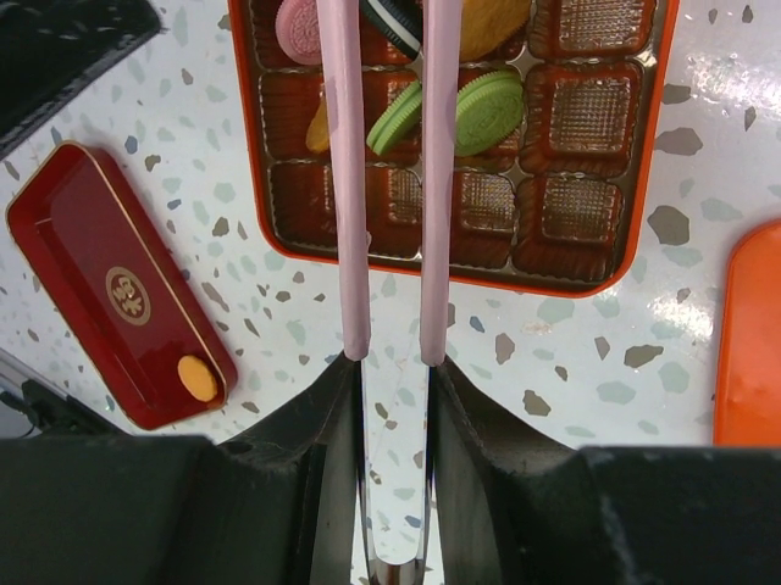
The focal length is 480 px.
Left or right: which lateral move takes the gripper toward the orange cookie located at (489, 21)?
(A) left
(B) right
B
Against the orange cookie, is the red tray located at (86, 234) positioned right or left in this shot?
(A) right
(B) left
B
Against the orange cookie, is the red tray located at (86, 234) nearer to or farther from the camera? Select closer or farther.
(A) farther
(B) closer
A
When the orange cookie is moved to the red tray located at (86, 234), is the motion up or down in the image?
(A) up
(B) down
B
